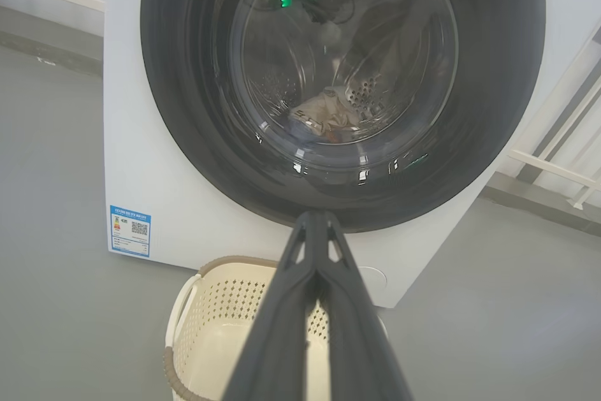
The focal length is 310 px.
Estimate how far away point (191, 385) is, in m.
0.46
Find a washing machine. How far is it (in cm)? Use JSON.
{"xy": [259, 129], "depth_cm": 45.3}
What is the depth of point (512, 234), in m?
1.28
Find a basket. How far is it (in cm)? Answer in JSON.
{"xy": [216, 304], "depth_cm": 53.7}
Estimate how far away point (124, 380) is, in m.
0.43
